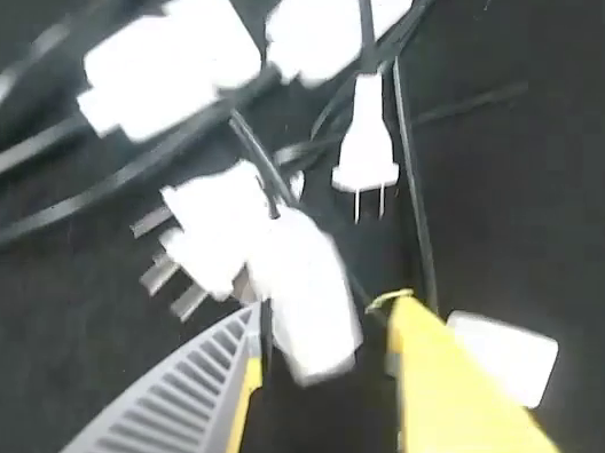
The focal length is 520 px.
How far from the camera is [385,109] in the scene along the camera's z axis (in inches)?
8.30

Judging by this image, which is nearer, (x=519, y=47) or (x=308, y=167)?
(x=308, y=167)

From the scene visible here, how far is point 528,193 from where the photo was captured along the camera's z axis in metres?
0.240

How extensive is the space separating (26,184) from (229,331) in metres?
0.096

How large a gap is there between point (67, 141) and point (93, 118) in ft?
0.045

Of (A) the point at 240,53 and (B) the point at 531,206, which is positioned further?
(B) the point at 531,206

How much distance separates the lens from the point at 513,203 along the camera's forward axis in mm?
238

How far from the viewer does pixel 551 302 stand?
25.0cm

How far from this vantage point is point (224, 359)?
0.356 ft

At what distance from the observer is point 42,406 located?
0.567ft

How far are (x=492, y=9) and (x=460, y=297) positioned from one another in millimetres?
125

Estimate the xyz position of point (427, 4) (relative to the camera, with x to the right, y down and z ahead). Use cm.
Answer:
(5.1, -9.0, 21.4)

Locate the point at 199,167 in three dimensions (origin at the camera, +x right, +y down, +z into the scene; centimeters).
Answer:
(-3.7, -2.1, 18.7)

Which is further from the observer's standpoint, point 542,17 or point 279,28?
point 542,17

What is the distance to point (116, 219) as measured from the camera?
17.8cm

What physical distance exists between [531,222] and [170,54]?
17.4cm

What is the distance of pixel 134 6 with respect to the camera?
0.175 metres

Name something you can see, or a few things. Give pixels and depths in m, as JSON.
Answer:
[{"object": "outlet socket", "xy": [171, 60], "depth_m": 0.167}, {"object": "smaller two-prong plug", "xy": [366, 152], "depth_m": 0.193}, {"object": "white plug", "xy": [229, 225], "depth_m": 0.178}]
